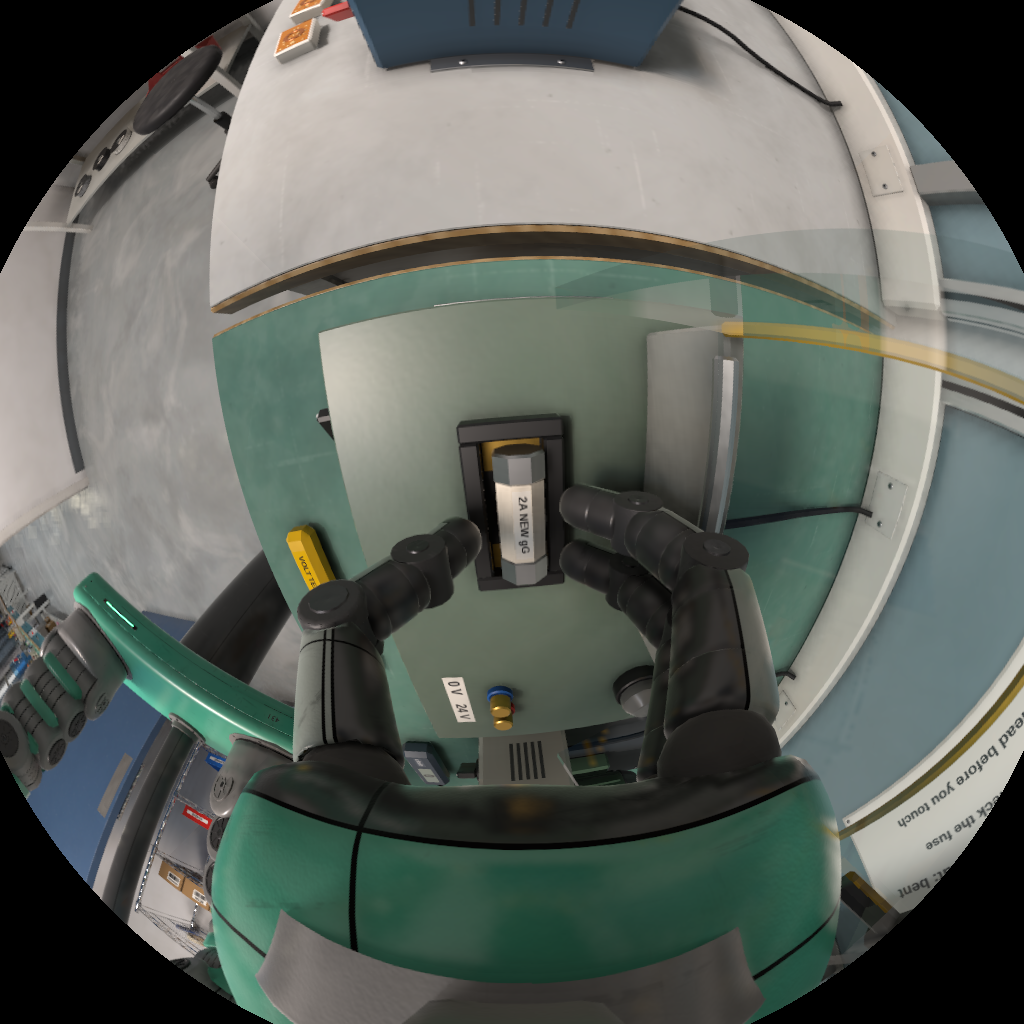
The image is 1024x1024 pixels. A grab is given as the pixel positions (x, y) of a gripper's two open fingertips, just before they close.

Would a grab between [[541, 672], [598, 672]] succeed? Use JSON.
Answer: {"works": false, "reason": "misses"}

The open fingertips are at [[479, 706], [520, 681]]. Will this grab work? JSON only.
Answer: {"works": true}

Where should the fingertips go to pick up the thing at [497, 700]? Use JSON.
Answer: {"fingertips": [[472, 691], [527, 698]]}

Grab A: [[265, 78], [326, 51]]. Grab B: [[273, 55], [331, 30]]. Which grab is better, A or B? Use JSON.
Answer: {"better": "B", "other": "misses"}

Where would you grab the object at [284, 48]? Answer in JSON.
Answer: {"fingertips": [[267, 58], [338, 27]]}

